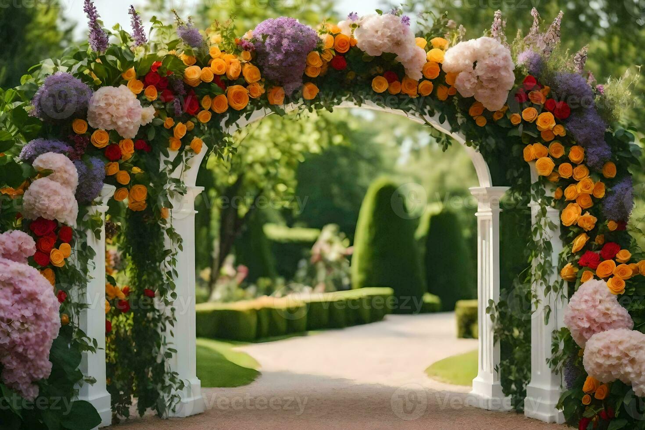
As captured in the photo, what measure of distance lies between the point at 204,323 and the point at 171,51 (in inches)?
248

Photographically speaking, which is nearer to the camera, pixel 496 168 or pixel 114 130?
pixel 114 130

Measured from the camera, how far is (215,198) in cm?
1345

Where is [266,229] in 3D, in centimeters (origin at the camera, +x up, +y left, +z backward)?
(-38, 144, -1694)

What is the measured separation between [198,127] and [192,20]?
2.82ft

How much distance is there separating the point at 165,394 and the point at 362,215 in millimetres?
9056

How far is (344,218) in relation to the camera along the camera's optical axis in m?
20.2

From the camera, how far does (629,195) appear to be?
509 cm

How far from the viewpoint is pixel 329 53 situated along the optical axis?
5.29 m

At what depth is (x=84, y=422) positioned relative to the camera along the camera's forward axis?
14.4ft

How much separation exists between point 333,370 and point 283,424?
3.01 m

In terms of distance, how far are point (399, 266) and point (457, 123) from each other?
8.37m

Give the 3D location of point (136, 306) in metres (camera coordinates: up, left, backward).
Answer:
(-0.76, 1.53, -5.45)

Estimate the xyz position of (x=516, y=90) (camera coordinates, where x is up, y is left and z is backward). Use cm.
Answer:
(102, -159, -543)

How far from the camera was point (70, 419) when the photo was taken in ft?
14.2

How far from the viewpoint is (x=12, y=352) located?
388 cm

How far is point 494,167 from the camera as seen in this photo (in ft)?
18.9

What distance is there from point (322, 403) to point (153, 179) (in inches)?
104

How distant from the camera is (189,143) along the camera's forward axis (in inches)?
210

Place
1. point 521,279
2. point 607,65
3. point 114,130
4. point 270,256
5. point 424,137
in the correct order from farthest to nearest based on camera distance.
point 424,137
point 270,256
point 607,65
point 521,279
point 114,130

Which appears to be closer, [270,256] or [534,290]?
[534,290]

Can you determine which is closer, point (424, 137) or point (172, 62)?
point (172, 62)

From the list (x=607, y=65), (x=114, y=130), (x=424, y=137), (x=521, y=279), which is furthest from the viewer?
(x=424, y=137)
